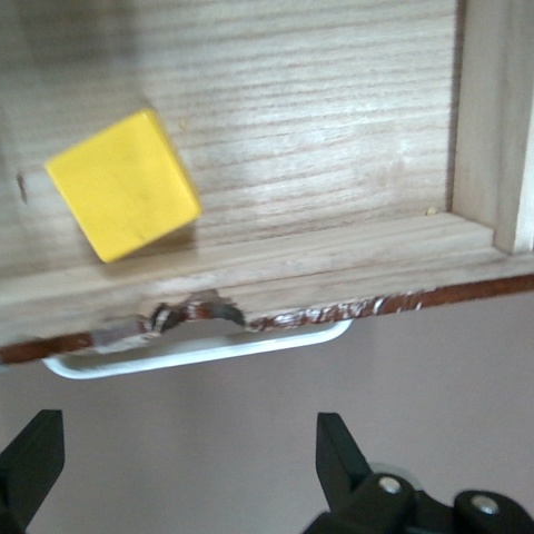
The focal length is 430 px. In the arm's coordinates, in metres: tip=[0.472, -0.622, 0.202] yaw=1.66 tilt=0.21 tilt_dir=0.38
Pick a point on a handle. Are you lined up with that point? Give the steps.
Handle: at (191, 350)
Where the gripper would land: (189, 351)
Offset right in the picture: about 0.002 m
Offset up in the picture: about 0.000 m
Picture right, in the arm's axes = (cos(yaw), sin(yaw)) = (cos(1.66), sin(1.66)) = (-0.089, 0.996)
Picture up, in the arm's axes = (-sin(yaw), cos(yaw)) = (-0.996, -0.089)
Move = offset right * picture right + offset up * picture up = 0.002 * (-0.089, 0.996) + 0.000 * (-0.996, -0.089) = (0.000, 0.002) m
Goal = tip + move = (0.472, -0.622) + (0.000, 0.002) = (0.472, -0.620) m
Length of the move = sqrt(0.000^2 + 0.002^2) = 0.002 m
Lined up (within 0.02 m)? 0.002 < 0.02, so yes
